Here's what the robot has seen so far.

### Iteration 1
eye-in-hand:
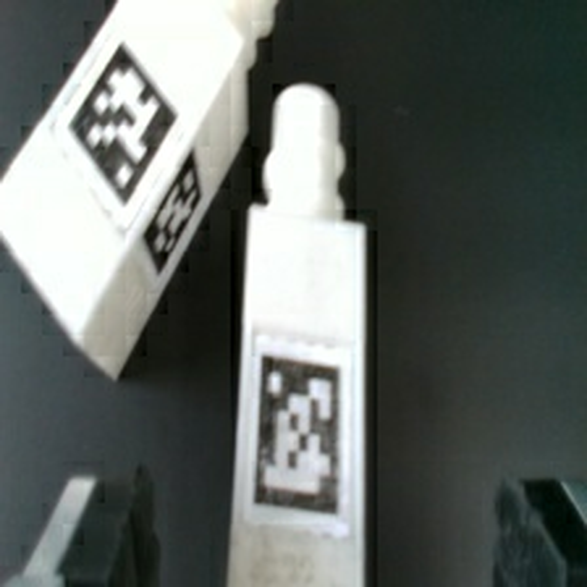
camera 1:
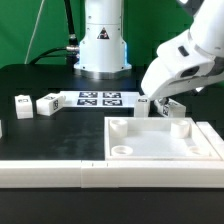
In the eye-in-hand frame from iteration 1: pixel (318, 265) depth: 4.2 inches

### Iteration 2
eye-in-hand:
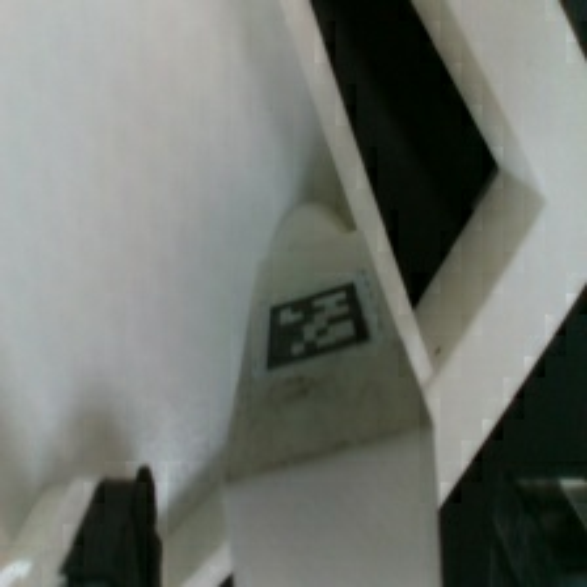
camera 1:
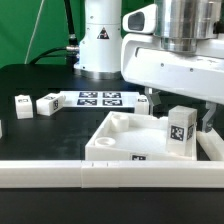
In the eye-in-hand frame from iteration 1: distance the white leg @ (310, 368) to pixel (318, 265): 0.6 inches
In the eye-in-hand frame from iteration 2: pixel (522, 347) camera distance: 4.8 inches
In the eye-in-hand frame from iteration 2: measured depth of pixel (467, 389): 5.0 inches
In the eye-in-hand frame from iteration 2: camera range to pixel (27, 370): 6.0 inches
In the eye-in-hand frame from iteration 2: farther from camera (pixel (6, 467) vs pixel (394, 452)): Pixel (6, 467)
